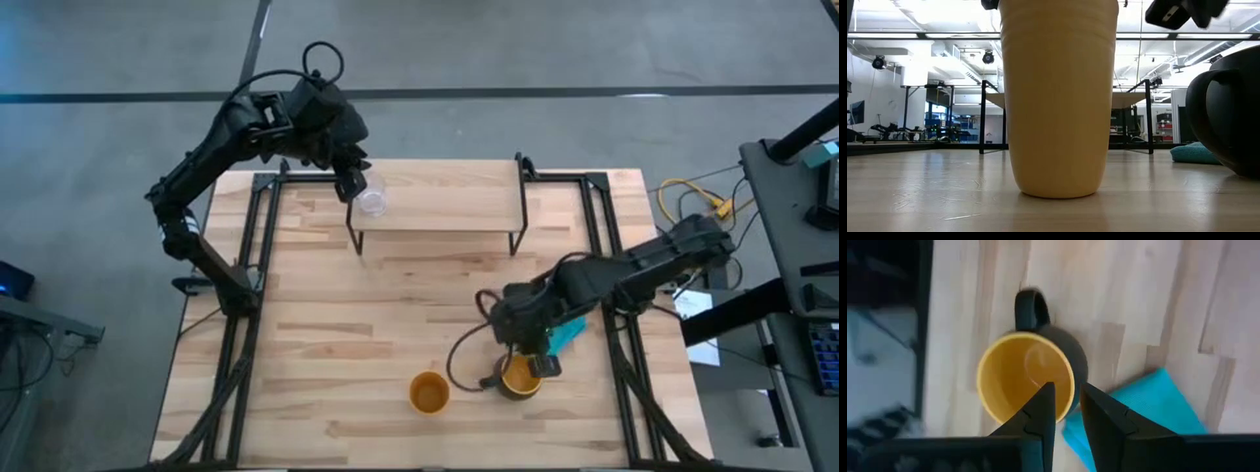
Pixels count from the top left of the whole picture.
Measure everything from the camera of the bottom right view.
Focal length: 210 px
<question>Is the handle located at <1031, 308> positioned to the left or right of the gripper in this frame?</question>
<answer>Going by the photo, left.</answer>
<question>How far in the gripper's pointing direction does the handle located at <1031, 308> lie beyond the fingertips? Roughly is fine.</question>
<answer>11 cm.</answer>
